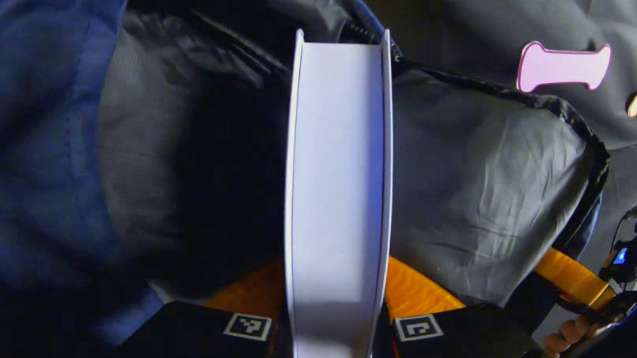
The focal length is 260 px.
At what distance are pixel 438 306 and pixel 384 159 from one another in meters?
0.076

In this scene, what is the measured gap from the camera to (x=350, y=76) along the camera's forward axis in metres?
0.100

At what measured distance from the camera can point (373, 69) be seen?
0.327 ft

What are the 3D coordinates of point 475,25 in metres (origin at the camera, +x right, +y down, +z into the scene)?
(0.286, -0.313, 0.309)

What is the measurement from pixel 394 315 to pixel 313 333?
0.043 metres

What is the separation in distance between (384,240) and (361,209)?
0.058 ft

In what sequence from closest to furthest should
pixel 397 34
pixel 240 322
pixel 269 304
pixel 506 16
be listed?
pixel 240 322
pixel 269 304
pixel 506 16
pixel 397 34

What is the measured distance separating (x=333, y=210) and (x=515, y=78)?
591 mm

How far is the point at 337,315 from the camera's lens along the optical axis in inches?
3.84

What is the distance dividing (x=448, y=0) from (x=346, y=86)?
15.55 inches

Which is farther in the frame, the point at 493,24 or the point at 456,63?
the point at 456,63

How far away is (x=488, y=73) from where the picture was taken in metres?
0.424

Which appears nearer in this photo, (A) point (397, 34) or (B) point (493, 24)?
(B) point (493, 24)

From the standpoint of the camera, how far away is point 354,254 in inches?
3.85

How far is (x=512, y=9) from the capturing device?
0.233 metres

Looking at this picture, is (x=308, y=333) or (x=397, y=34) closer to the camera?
(x=308, y=333)

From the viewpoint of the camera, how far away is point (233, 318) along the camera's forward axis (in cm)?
7.1

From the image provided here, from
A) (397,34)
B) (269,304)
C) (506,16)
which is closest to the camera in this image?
(269,304)

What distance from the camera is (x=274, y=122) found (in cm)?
17.1

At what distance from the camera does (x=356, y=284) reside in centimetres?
9.7

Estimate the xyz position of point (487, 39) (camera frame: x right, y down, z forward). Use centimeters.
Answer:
(32.6, -29.8, 33.1)

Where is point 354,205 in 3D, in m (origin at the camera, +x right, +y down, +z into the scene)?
(0.014, 0.012, 0.098)
